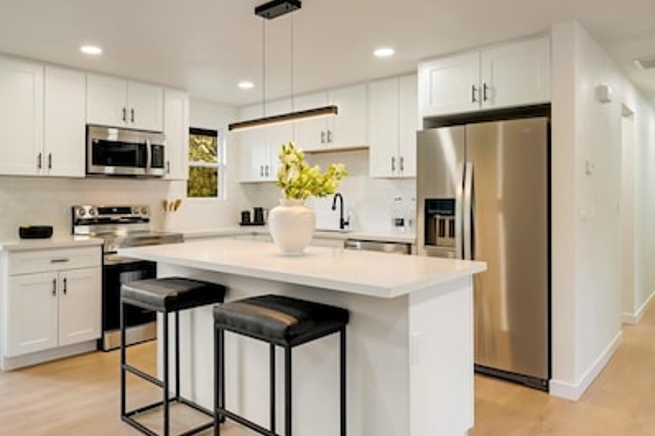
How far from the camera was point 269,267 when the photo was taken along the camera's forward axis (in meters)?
2.28

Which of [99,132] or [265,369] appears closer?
[265,369]

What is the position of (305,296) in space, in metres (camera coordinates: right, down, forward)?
(-0.12, 0.38, 2.44)

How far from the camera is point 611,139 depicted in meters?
4.21

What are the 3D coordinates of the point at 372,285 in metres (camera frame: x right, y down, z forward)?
(0.16, 0.24, 1.86)

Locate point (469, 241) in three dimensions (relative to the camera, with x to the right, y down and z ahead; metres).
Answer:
(0.99, 0.16, 3.71)

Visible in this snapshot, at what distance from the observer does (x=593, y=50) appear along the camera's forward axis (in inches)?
144

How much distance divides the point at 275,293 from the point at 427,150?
1944mm

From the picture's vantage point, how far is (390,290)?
1834 millimetres

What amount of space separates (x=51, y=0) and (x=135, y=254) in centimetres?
152

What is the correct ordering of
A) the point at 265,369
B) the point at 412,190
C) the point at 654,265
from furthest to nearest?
the point at 654,265, the point at 412,190, the point at 265,369

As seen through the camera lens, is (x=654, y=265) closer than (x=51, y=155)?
No

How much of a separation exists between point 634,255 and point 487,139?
2.75 m

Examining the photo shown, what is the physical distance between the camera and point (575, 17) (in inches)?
127

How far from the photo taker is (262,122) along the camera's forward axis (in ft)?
11.4

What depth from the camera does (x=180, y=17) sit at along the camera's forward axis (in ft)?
9.85

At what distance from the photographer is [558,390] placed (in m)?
3.42

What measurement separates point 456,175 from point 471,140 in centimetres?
27

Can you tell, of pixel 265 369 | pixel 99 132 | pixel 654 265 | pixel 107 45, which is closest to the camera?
pixel 265 369

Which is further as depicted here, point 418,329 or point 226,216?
point 226,216

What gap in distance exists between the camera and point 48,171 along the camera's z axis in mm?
3920

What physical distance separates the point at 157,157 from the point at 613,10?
12.2 feet

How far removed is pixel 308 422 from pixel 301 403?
0.28ft
